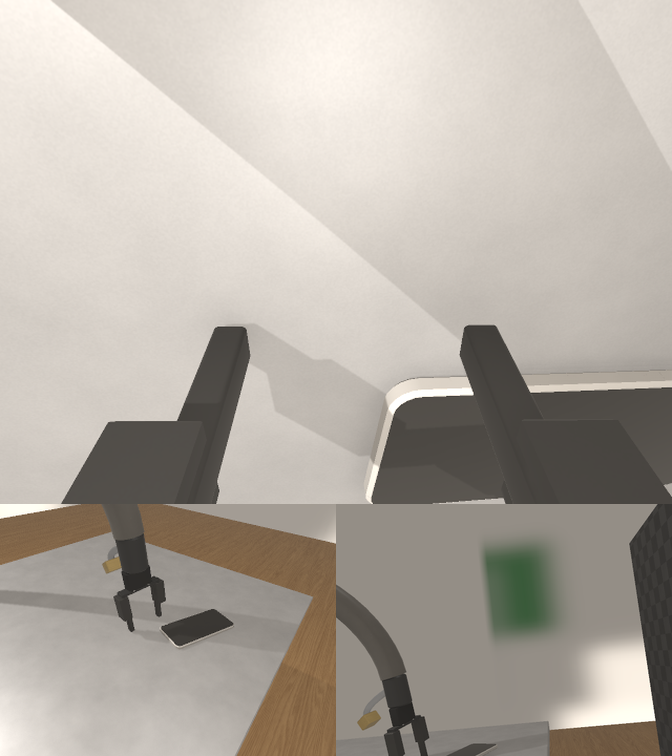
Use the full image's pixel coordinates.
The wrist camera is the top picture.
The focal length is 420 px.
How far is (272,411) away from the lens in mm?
151

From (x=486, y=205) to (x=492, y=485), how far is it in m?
0.138

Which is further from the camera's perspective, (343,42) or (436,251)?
(436,251)

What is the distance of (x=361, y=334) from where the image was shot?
0.444ft

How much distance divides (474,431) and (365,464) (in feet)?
0.163

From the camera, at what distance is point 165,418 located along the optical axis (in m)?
0.146

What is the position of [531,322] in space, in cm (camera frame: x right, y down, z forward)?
(6.7, 2.4, 14.2)

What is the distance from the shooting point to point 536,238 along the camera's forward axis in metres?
0.123

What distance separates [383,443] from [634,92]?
0.136 metres

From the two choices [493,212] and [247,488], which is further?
[247,488]

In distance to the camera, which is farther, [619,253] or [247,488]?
[247,488]

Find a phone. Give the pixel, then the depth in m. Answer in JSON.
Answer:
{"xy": [456, 447], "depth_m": 0.164}

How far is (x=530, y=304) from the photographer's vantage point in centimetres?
13.7

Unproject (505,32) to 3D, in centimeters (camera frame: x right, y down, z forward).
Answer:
(3.7, -4.8, 9.1)

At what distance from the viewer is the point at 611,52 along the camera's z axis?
96mm

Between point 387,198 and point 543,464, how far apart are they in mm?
67

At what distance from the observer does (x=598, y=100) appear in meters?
0.102

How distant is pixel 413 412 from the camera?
14.8cm
